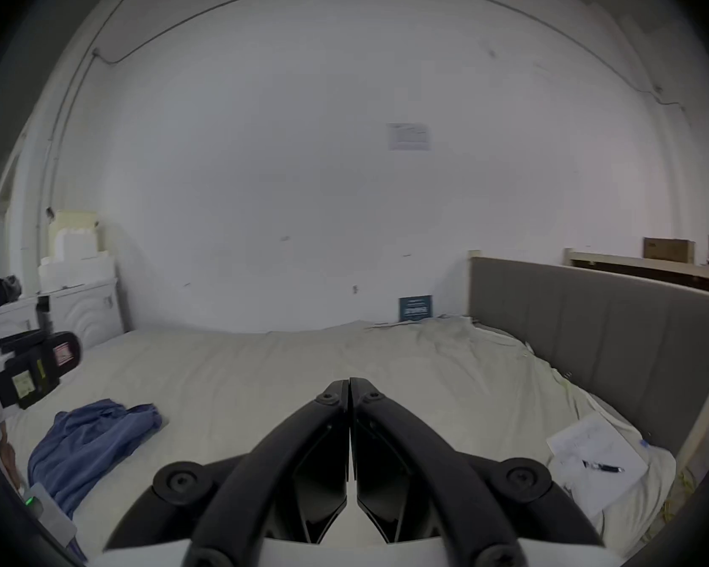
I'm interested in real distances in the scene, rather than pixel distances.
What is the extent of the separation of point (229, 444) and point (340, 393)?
0.503 meters

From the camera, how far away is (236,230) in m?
1.156

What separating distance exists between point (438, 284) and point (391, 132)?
0.846 metres

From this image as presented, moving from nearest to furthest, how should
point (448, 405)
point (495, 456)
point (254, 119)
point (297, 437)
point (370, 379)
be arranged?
point (297, 437)
point (495, 456)
point (448, 405)
point (370, 379)
point (254, 119)

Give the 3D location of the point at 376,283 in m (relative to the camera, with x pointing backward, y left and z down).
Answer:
(-1.209, -0.112, 0.000)

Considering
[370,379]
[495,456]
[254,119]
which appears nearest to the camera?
[495,456]

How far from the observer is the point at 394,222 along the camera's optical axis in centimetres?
116.7

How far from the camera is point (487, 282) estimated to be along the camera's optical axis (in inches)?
36.59

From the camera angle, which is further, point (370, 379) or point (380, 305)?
point (380, 305)

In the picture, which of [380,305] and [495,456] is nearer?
[495,456]

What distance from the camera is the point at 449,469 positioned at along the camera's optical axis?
47mm

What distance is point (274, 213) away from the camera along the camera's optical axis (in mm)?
1148

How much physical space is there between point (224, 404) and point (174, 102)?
72.30 inches

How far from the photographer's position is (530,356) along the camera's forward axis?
578 millimetres

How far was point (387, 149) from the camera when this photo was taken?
1.108m

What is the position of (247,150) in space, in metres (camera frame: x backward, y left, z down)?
(-1.089, 0.582, -0.719)

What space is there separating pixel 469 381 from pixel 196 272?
1.398 m

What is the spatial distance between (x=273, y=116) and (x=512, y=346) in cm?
153.1

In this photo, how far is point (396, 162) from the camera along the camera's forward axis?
1.119 metres

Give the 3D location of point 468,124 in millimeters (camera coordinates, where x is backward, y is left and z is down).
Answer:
(-1079, -656, -905)

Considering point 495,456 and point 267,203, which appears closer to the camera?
point 495,456

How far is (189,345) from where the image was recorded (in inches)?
36.85

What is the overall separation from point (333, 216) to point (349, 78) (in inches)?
32.98
